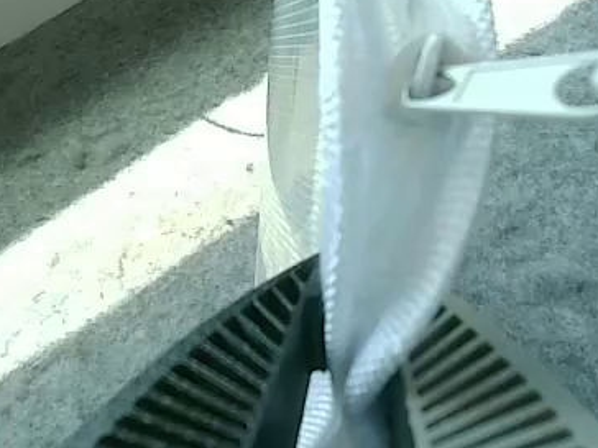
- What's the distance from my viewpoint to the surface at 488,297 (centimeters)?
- Roughly 28.0 cm.
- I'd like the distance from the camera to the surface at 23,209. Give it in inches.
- The surface at 23,209 sits about 14.8 in away.
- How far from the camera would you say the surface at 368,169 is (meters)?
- That's 0.108 m.
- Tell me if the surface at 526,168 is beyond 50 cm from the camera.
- Nope
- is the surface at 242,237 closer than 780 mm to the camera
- Yep
